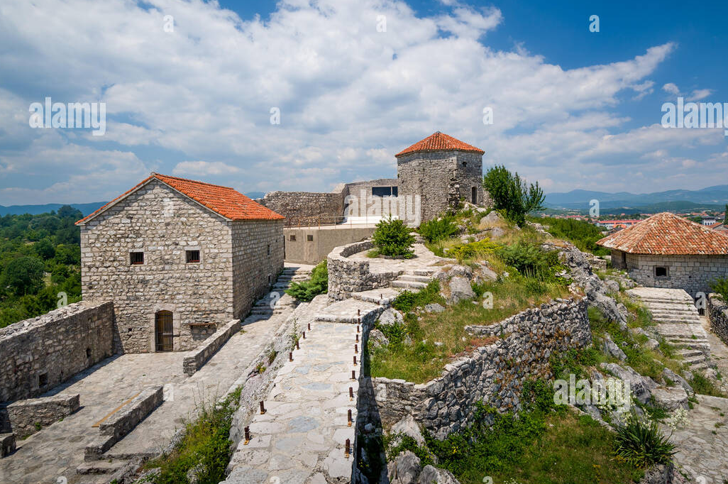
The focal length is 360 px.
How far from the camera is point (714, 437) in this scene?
26.4ft

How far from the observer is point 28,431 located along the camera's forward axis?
9121 millimetres

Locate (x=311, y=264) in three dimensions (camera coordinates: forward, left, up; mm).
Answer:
(22062, 3111, -1354)

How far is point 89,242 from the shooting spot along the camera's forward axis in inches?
541

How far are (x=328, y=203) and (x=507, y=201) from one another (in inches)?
561

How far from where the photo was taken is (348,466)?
3618 millimetres

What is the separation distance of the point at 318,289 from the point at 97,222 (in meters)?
8.37

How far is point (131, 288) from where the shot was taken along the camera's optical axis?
13818 mm

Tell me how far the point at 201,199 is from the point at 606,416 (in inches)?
567

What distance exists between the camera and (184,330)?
14.0 m

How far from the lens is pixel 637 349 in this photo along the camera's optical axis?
1147cm

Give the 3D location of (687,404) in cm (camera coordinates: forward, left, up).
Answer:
(933, -886, -443)

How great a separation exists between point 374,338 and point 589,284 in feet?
30.9

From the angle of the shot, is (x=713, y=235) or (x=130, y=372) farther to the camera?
(x=713, y=235)

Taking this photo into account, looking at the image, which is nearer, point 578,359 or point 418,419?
point 418,419

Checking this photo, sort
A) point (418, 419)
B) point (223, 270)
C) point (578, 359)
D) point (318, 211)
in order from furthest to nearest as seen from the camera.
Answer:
point (318, 211) > point (223, 270) > point (578, 359) > point (418, 419)

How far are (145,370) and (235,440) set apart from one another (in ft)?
24.2

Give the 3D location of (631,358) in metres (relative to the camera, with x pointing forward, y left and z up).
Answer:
(11.01, -8.59, -3.73)

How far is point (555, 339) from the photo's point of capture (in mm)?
10079

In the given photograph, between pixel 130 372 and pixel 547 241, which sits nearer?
pixel 130 372

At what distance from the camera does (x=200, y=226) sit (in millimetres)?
13765

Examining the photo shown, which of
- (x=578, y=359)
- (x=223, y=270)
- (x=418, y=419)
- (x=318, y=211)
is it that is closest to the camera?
(x=418, y=419)

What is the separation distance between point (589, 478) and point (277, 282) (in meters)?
14.8
